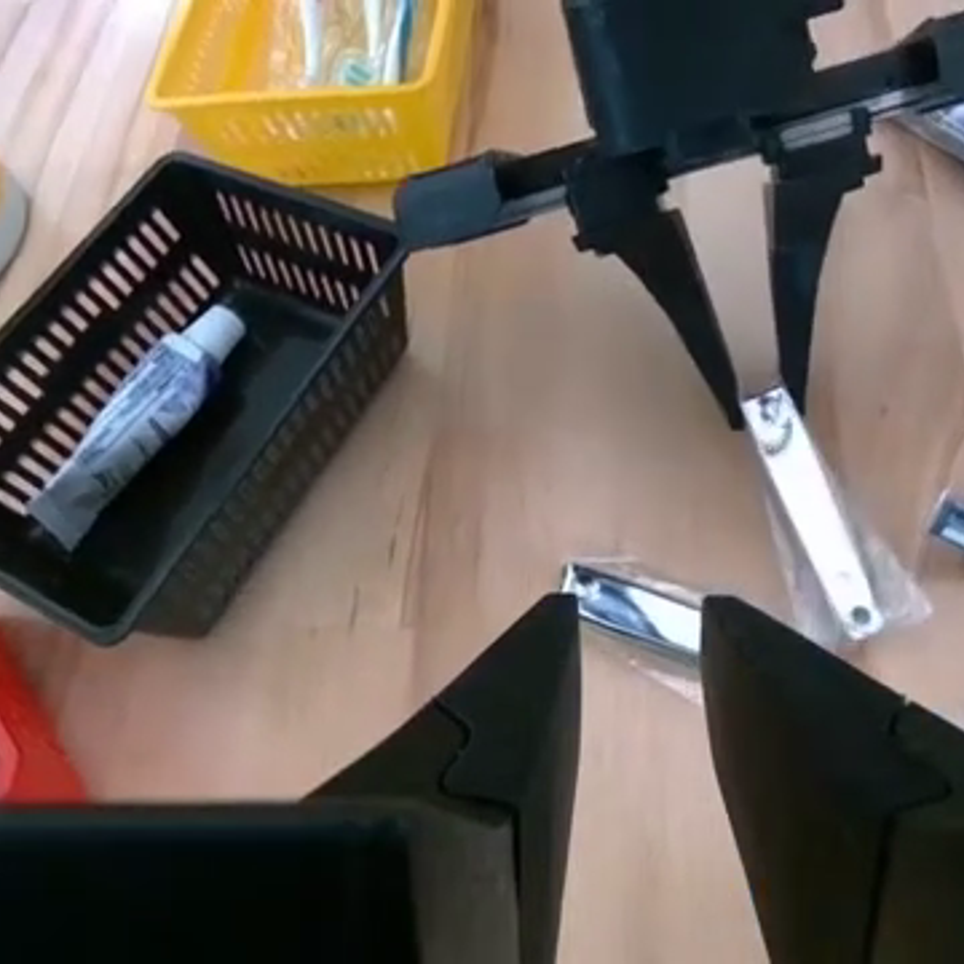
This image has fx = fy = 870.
Q1. please estimate depth for the black basket
Reply in plain English.
A1. Depth: 326 mm.

Q2. What size is the white tube @ (156, 403) along its longest edge? Reply in plain English.
A2. Looks like 96 mm.

Q3. Does the white tube @ (156, 403) measure wider than 60 mm across?
A3. Nope.

Q4. Distance of the white tube @ (156, 403) from the lens? Reply in plain English.
A4. Depth: 294 mm.

